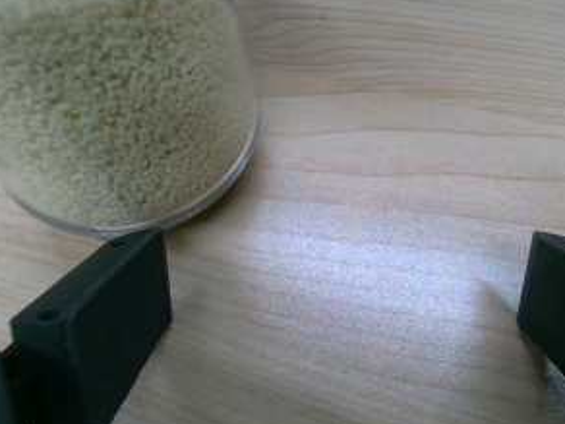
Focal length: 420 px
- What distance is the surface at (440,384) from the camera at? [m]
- Approx. 0.066 m
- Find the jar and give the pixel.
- (89,103)
